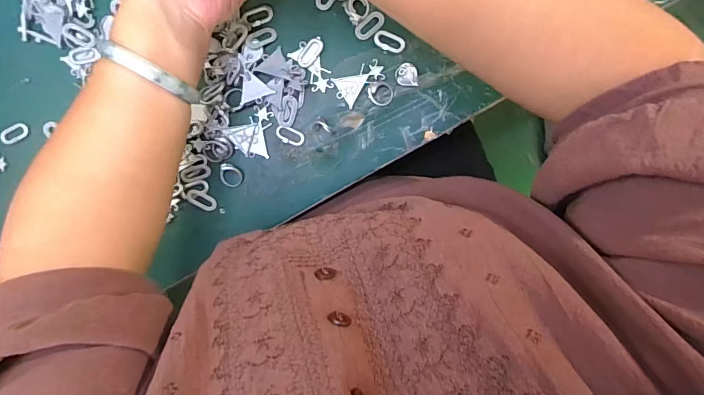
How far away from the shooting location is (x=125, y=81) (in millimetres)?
251

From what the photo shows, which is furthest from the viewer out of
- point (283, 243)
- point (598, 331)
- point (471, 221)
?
point (283, 243)

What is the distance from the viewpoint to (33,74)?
0.356m

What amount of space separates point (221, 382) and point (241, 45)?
10.35 inches

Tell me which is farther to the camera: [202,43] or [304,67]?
[304,67]

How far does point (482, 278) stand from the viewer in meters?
0.207

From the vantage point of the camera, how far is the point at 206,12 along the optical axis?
0.269 m

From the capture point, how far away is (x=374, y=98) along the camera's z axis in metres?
0.345

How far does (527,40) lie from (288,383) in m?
0.224

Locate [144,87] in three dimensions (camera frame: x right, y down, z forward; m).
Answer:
(-0.132, -0.070, 0.255)

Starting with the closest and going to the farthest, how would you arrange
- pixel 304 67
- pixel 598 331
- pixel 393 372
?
pixel 598 331, pixel 393 372, pixel 304 67

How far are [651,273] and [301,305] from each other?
0.565ft

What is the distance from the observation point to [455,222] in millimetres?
239

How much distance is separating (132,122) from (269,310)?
148mm

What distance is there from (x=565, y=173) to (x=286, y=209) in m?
0.227

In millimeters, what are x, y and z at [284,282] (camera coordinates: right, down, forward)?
(-41, 51, 241)

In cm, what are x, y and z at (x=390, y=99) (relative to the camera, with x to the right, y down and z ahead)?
(3.3, -8.5, 34.7)

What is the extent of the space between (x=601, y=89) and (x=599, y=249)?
0.298 ft

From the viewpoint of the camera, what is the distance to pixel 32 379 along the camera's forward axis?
0.201 m

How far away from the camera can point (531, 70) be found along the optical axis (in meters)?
0.239

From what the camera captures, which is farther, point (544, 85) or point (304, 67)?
point (304, 67)

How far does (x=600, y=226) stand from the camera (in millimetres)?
217

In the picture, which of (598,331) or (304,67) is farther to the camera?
(304,67)
